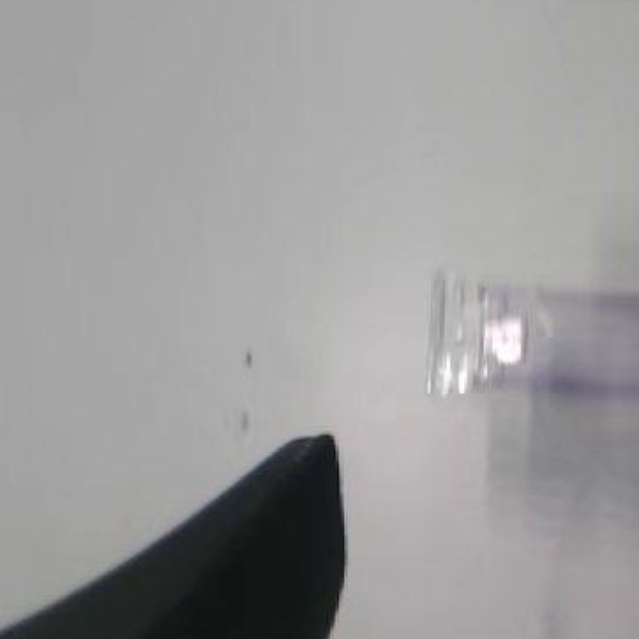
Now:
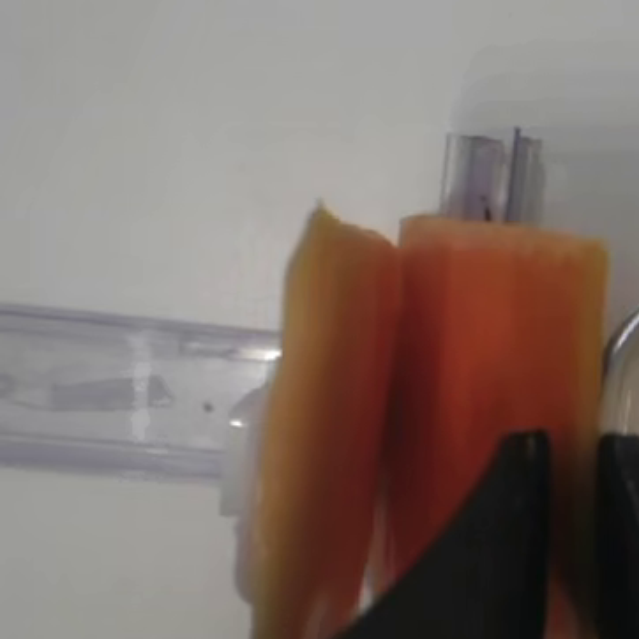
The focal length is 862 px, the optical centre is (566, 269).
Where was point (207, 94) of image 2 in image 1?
out of view
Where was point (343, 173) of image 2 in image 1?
out of view
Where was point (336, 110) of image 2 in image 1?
out of view
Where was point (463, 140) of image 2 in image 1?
out of view
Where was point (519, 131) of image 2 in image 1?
out of view
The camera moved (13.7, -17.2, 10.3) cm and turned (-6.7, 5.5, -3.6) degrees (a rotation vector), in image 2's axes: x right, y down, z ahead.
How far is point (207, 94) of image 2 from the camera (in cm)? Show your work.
Match in image 1: out of view, so can't triangulate
Depth by eye ≈ 19.8 cm
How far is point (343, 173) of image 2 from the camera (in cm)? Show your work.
Match in image 1: out of view, so can't triangulate
Depth by eye ≈ 20.1 cm
